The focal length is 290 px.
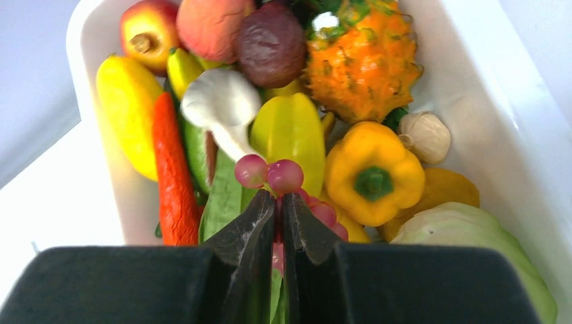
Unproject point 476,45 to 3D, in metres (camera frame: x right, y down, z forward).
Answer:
(0.100, -0.060, 0.149)

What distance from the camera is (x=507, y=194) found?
0.573 feet

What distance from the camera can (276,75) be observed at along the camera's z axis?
0.224 metres

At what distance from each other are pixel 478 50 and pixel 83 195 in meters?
0.565

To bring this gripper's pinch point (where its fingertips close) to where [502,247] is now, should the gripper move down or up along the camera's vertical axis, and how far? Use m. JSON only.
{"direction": "down", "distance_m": 0.030}

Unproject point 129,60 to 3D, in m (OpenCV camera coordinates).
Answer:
(-0.134, -0.087, 0.249)

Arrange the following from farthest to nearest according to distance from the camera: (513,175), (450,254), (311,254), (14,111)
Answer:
1. (14,111)
2. (513,175)
3. (311,254)
4. (450,254)

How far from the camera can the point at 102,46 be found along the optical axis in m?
0.291

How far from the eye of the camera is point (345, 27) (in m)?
0.209

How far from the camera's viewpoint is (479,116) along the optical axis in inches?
6.79

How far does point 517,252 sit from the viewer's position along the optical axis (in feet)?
0.530

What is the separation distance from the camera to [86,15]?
0.910 feet

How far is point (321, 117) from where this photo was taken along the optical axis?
267mm

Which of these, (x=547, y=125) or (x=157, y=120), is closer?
(x=547, y=125)

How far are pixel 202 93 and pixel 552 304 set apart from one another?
0.815 ft

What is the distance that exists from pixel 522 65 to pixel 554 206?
0.070m

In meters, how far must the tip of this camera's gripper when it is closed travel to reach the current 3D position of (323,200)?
0.079

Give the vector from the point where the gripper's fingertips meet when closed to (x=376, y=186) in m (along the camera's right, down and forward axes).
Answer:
(0.068, 0.000, 0.057)

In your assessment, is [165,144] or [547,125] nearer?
[547,125]

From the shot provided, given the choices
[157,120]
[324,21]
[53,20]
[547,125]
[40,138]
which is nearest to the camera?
[547,125]

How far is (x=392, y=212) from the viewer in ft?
0.708

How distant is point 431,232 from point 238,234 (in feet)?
0.462

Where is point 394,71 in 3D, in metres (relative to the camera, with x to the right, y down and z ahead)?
(0.083, -0.066, 0.217)

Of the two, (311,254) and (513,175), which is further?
(513,175)

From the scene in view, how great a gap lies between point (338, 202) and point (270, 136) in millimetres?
71

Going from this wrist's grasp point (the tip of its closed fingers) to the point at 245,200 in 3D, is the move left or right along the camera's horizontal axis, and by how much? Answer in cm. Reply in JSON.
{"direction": "left", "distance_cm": 2.8}

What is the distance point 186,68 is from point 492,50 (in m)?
0.228
